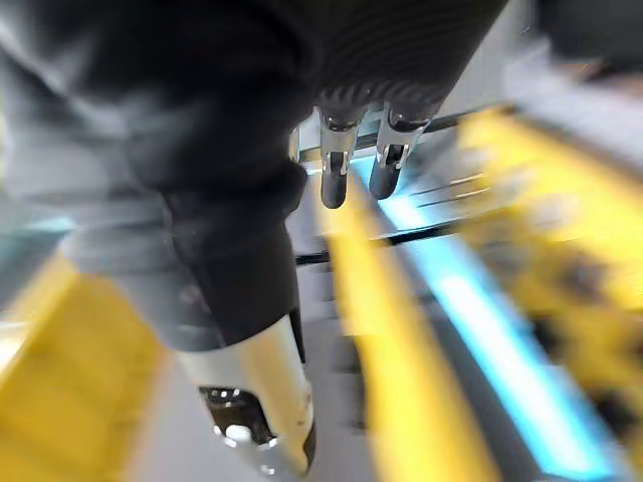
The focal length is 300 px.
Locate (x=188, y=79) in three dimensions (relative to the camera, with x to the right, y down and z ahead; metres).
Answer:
(-0.018, -0.025, 0.043)

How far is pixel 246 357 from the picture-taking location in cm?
7.4

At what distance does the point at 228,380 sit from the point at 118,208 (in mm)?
48

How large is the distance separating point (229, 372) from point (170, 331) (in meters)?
0.018

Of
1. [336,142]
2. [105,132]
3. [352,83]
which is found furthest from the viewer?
[336,142]

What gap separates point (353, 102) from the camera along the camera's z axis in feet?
0.240

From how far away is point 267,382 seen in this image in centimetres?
8.1

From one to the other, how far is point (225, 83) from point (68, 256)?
48mm

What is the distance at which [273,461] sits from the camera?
0.316ft

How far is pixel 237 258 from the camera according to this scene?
0.065m

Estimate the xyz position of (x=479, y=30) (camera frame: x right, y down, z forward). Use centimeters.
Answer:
(3.4, -4.6, 6.2)

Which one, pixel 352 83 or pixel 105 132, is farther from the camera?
pixel 352 83

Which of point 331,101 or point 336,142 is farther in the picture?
point 336,142

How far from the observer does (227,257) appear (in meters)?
0.064

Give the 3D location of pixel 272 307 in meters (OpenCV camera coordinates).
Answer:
(-0.010, 0.013, 0.074)

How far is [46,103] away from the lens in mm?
44

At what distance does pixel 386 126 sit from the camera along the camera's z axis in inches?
5.17

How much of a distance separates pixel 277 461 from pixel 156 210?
86mm

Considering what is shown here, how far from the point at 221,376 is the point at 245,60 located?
2.70 inches

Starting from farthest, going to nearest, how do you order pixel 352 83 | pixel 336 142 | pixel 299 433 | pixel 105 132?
pixel 336 142 → pixel 299 433 → pixel 352 83 → pixel 105 132

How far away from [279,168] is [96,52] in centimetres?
3.2

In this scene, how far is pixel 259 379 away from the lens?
7.9 centimetres

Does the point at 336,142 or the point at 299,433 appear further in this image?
the point at 336,142
